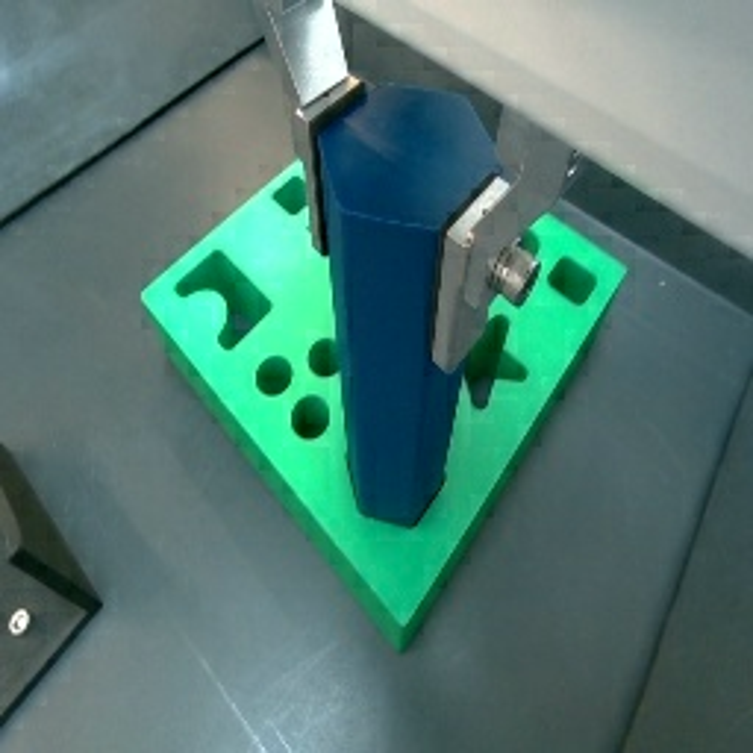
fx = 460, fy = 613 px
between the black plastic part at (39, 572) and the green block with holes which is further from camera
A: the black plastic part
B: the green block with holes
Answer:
B: the green block with holes
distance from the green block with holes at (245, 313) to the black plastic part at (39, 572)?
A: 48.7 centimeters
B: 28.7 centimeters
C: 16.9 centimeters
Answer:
C: 16.9 centimeters
